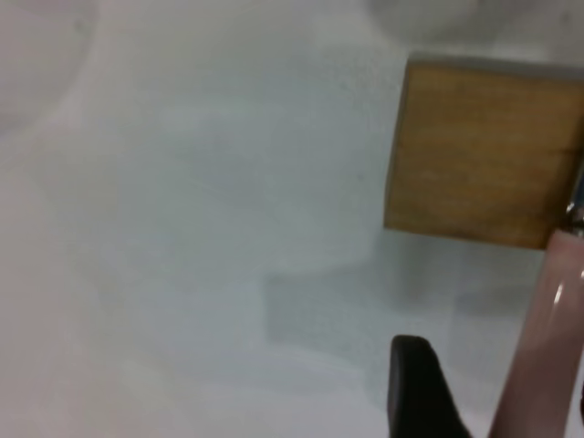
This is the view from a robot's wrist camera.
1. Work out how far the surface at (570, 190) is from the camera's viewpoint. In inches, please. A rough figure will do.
5
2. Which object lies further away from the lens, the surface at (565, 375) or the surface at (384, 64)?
surface at (384, 64)
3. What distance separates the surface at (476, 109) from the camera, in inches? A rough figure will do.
5
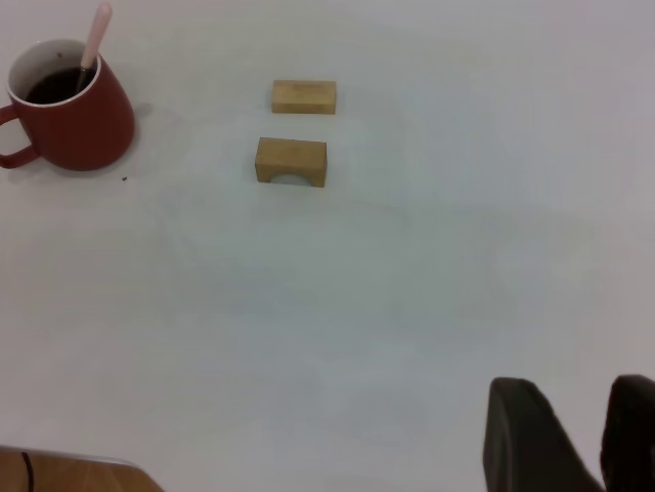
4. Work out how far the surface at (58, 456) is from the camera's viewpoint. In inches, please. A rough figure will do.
16
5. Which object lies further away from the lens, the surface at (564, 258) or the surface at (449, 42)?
surface at (449, 42)
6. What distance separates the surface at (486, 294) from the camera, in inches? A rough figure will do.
19
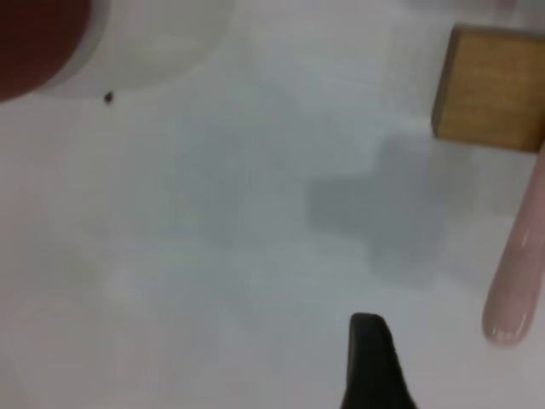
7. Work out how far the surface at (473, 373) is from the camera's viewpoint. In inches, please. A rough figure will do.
8
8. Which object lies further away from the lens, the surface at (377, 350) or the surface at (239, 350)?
surface at (239, 350)
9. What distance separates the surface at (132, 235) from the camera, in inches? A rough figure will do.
9
